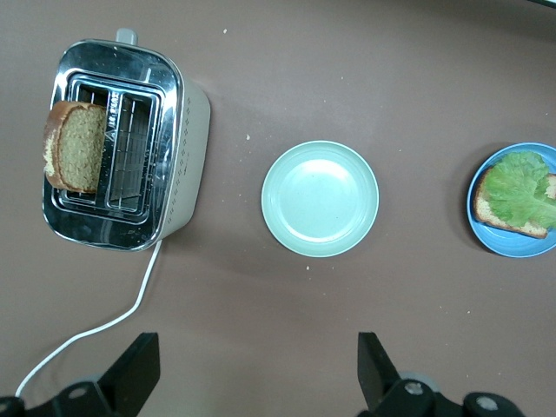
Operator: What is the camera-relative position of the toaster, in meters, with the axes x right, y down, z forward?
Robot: (-0.168, -0.014, 0.411)
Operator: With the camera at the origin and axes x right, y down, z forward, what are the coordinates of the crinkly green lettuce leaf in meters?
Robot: (0.392, -0.048, 0.555)
